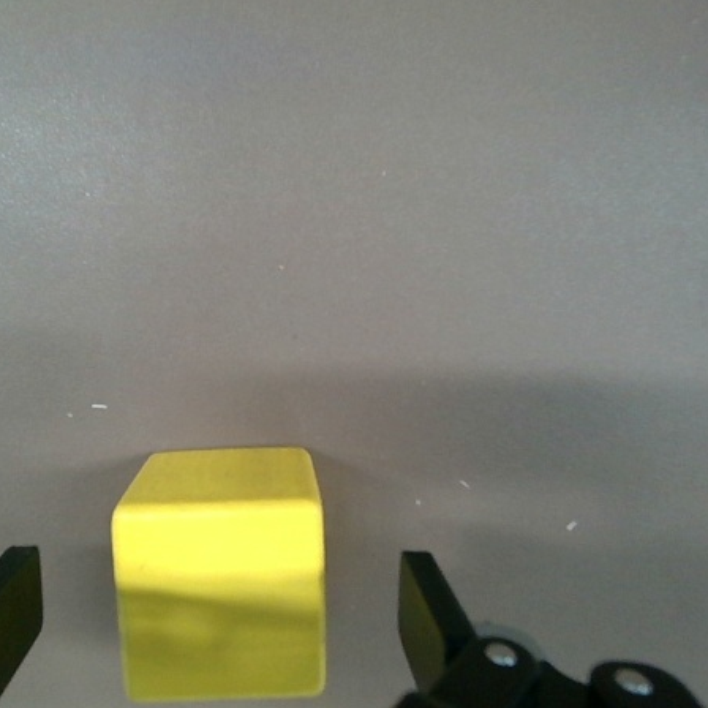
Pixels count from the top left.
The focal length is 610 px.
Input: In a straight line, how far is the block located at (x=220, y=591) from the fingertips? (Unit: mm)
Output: 18
